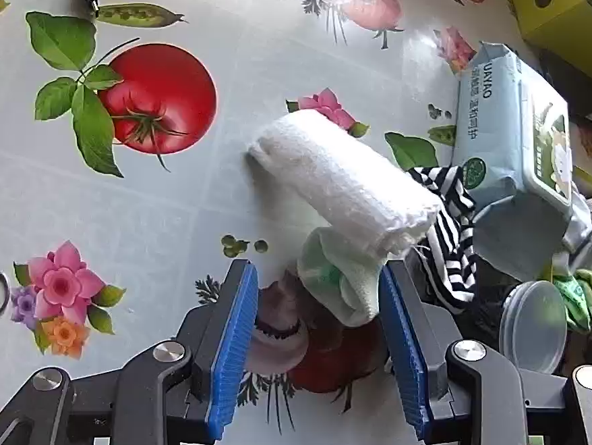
For the white towel at pixel [367, 199], is its width over 9cm? Answer: No
From the camera, how far is the white towel at pixel [367, 199]? Use a full sentence. Answer: From the lens, the white towel at pixel [367, 199] is about 19.2cm away.
